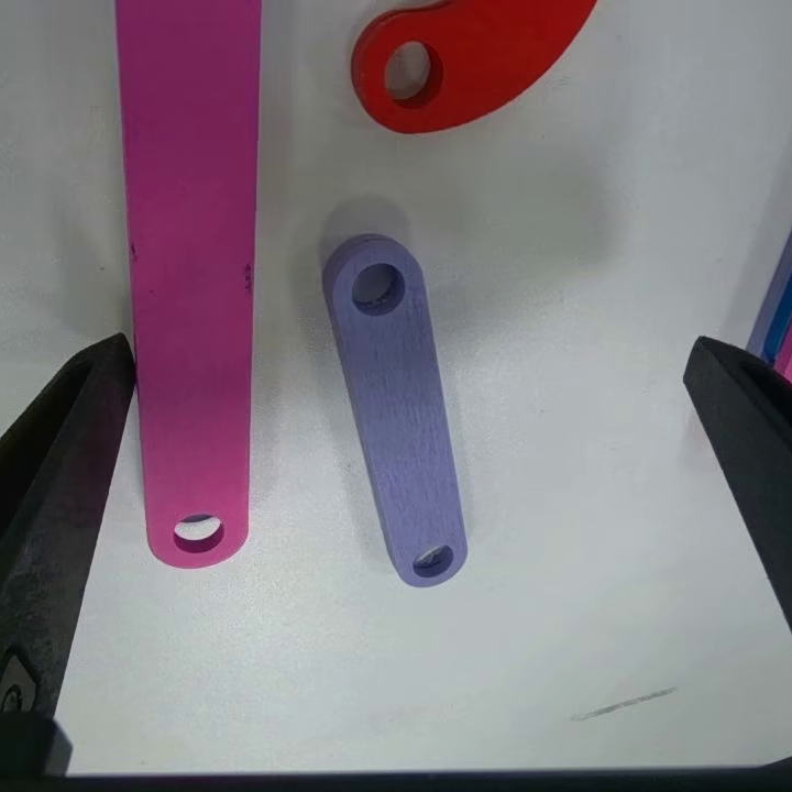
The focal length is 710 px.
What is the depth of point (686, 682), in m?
0.239
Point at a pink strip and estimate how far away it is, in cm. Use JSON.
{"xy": [189, 40], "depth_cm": 9.8}
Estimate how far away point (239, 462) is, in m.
0.135
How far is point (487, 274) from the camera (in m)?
0.142
